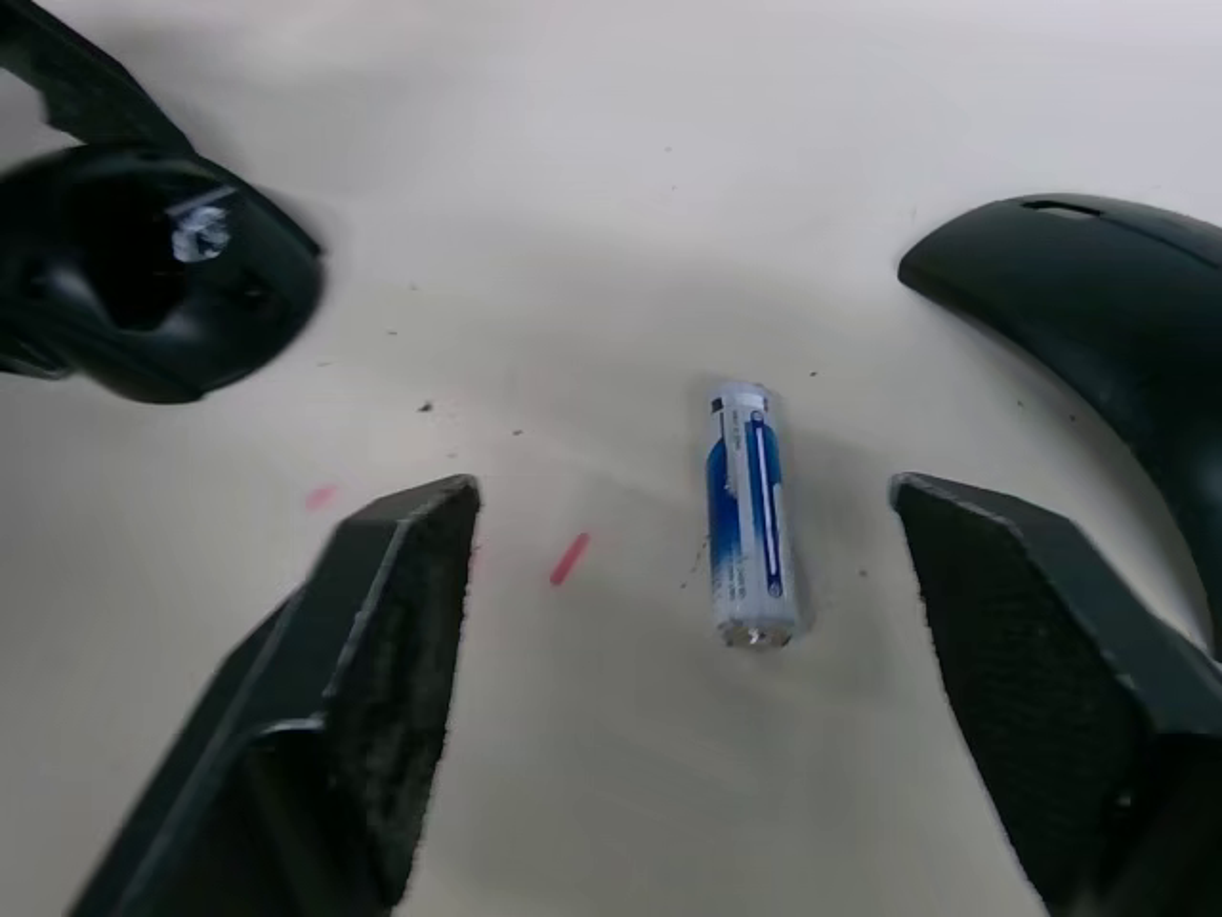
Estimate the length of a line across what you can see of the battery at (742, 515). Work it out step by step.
Actual span ≈ 1.3 cm
Edge pixels: (708, 520), (780, 511)
Span in the image = √((780 − 708)² + (520 − 511)²) = 73 px
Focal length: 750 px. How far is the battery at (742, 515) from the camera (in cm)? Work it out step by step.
Distance = focal length × actual span / span in the image = 750 × 1.3 / 73 = 13.4 cm
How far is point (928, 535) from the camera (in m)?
0.093
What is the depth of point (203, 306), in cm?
17.4
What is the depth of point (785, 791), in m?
0.109
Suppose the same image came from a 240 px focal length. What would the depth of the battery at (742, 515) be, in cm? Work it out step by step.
Distance = focal length × actual span / span in the image = 240 × 1.3 / 73 = 4.3 cm
